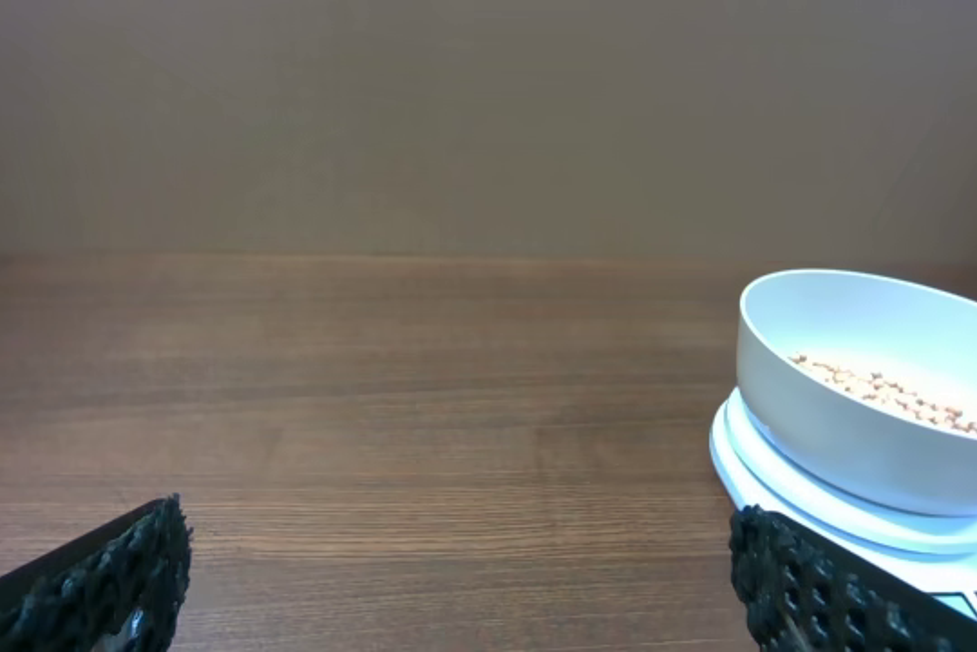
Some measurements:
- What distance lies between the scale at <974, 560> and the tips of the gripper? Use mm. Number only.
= 310
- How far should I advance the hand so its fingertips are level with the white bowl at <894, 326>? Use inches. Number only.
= 10.2
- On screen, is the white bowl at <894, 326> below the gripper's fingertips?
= No
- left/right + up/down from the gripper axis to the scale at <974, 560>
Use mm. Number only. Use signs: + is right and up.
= (238, -150)
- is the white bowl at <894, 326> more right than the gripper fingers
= Yes
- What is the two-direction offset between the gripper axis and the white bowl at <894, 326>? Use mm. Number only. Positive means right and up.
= (264, -89)
